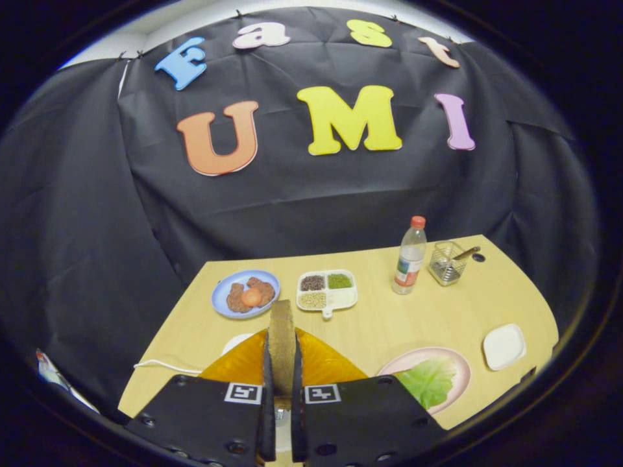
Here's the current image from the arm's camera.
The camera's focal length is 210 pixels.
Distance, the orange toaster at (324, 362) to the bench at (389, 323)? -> ~41.7 cm
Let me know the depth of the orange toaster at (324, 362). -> ~9.0 cm
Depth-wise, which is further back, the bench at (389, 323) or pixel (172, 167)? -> pixel (172, 167)
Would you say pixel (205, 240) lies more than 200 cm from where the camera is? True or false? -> false
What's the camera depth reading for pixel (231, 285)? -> ~59.6 cm
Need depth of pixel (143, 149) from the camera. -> ~56.5 cm
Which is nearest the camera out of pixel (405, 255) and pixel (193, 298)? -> pixel (405, 255)
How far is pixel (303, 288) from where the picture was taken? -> ~56.6 cm
